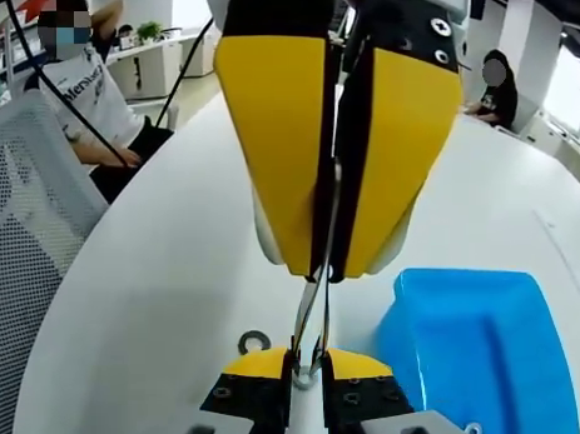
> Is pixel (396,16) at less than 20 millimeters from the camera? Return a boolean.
False
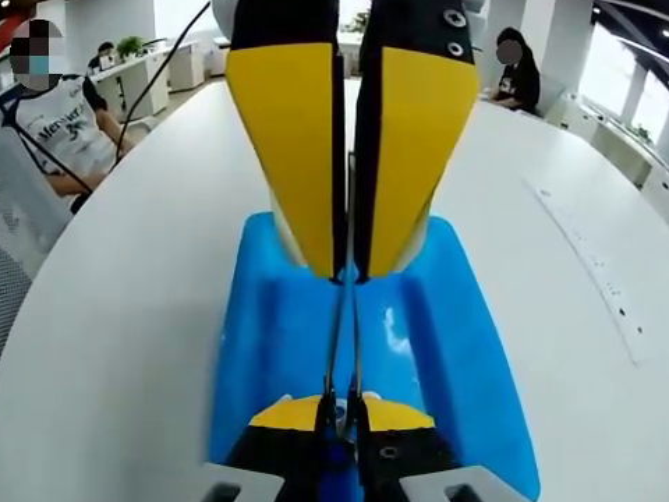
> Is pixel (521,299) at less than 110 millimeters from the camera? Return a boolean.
False
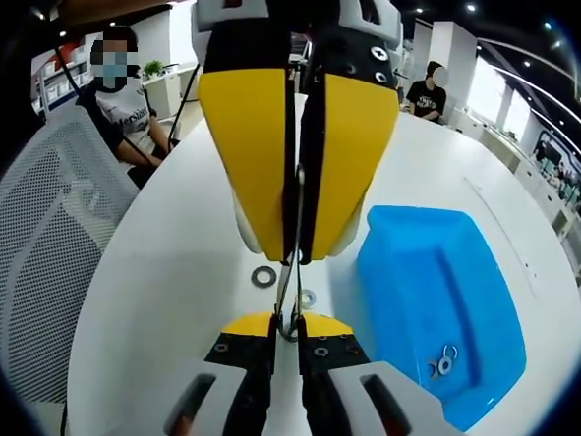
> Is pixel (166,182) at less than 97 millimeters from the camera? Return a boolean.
False
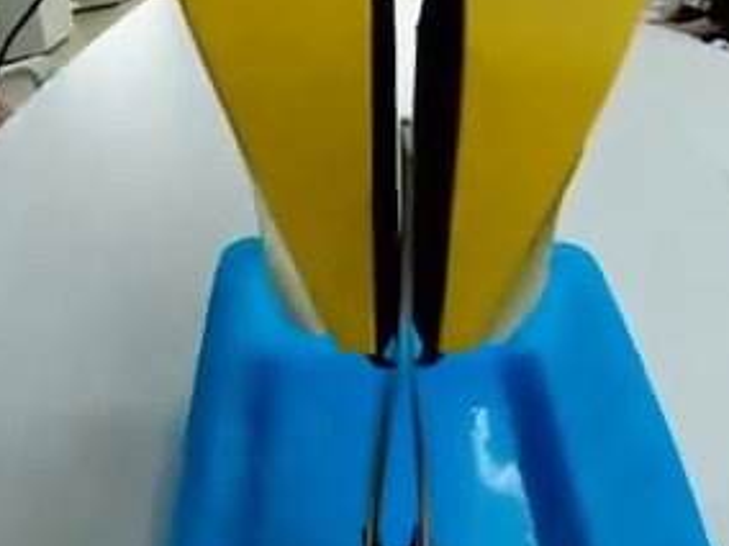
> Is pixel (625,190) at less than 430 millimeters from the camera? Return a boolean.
True
